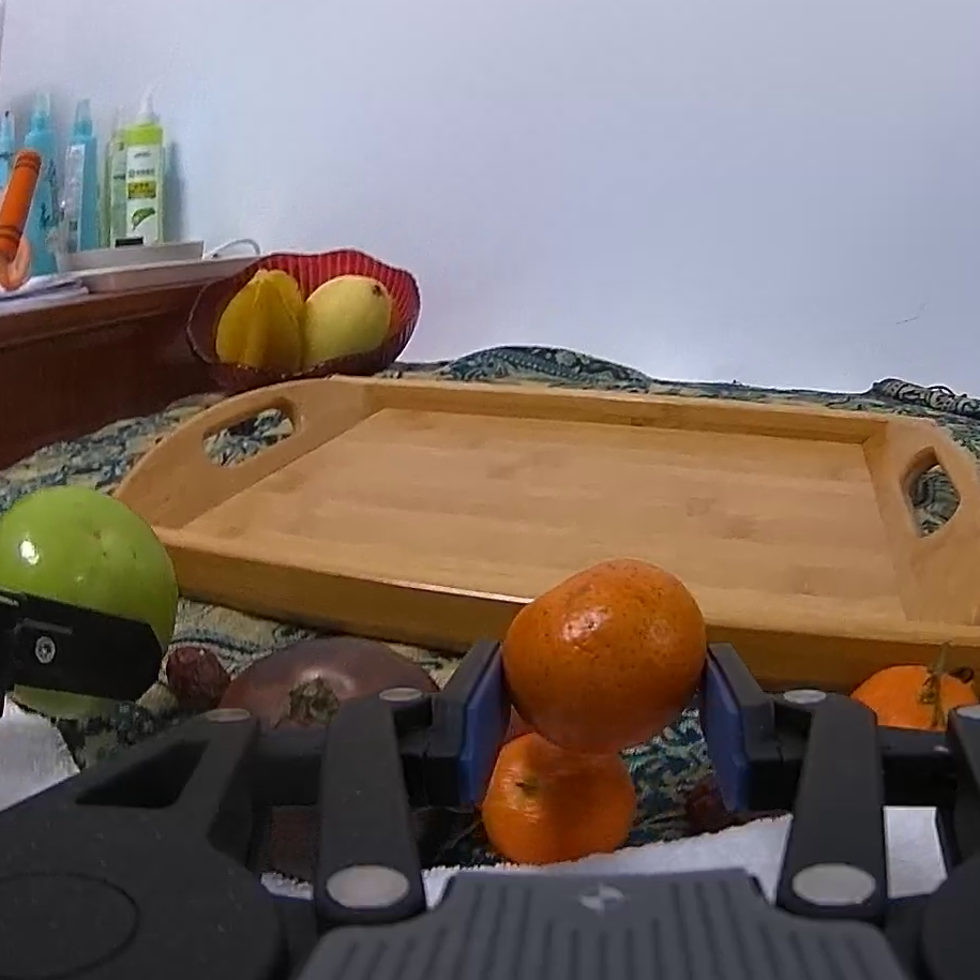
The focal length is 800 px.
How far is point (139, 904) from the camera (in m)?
0.048
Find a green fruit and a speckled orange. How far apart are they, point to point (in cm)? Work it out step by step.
Green fruit: pixel (63, 543), depth ≈ 15.4 cm
Speckled orange: pixel (604, 654), depth ≈ 12.7 cm
Gap across the image ≈ 12.5 cm
Depth gap = 15.4 − 12.7 = 2.7 cm
Total distance = √(gap across the image² + depth gap²) = √(12.5² + 2.7²) = 12.8 cm
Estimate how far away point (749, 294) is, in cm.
80.9
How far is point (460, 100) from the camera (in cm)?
81.6
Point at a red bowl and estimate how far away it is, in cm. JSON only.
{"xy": [199, 321], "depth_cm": 66.4}
